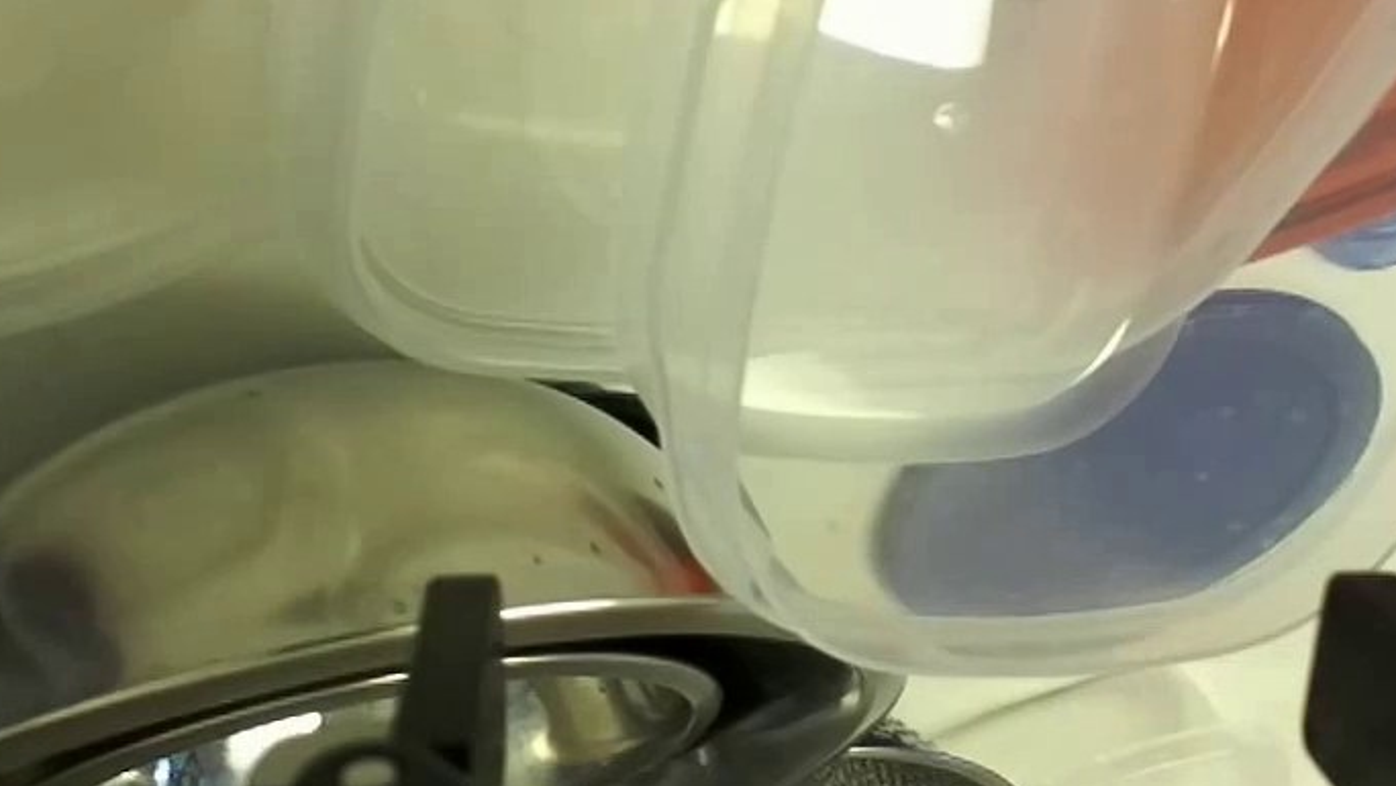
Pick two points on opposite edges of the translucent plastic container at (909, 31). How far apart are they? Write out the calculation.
Real size ≈ 22.9 cm
Opposite edges: (319, 104), (1374, 104)
Size in the image = 1374 - 319 = 1055 px
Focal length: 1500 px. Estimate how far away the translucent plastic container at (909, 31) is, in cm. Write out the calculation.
Depth = focal length · real size / size in the image = 1500 · 22.9 / 1055 = 32.6 cm
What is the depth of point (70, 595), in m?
0.328
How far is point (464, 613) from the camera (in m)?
0.145
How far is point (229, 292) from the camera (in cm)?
38.3
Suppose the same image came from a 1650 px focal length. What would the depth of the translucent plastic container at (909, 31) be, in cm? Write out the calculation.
Depth = focal length · real size / size in the image = 1650 · 22.9 / 1055 = 35.8 cm
